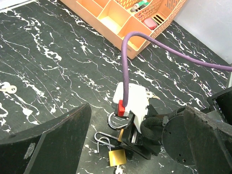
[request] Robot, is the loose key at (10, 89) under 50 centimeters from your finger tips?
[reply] yes
